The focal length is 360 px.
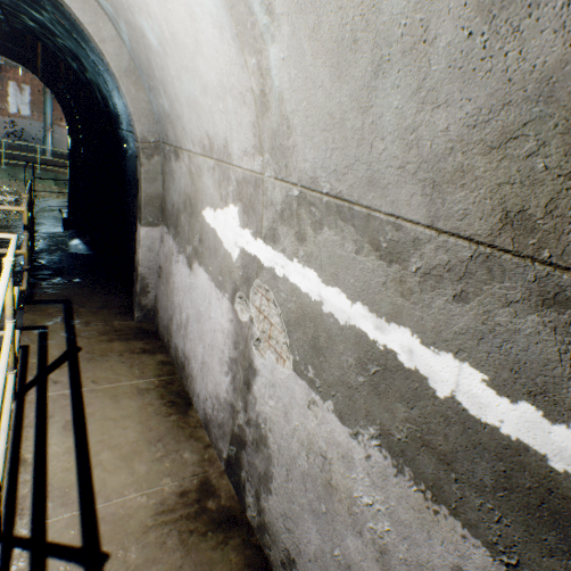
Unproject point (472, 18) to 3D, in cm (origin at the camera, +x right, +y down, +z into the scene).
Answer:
(44, -63, 84)

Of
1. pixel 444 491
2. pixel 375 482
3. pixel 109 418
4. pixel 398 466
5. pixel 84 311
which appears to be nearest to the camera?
pixel 444 491

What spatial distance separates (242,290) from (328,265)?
98 centimetres

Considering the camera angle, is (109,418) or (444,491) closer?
(444,491)

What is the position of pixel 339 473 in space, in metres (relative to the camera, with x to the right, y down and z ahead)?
(0.25, 0.88, 1.73)

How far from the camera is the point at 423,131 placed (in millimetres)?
1087

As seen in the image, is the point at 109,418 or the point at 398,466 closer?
the point at 398,466

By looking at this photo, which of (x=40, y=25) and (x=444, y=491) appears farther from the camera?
(x=40, y=25)

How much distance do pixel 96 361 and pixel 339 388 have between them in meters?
3.06

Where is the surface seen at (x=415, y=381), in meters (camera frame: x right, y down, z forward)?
(0.47, 0.35, 1.33)

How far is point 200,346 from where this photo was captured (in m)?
3.29

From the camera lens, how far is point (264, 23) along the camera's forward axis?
4.96ft

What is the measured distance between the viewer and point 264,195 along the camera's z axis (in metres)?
2.12

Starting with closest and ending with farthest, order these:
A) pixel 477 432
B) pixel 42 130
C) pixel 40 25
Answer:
pixel 477 432
pixel 40 25
pixel 42 130

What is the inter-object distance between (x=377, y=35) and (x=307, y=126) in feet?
1.75

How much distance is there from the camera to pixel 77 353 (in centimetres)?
385

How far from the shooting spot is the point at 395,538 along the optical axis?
1.47 m

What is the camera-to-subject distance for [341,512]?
1724mm

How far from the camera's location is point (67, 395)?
128 inches

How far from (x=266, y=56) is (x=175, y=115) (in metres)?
1.89

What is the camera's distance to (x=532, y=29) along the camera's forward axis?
762 mm

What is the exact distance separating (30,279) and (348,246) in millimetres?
5363

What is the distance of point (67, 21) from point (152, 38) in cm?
319
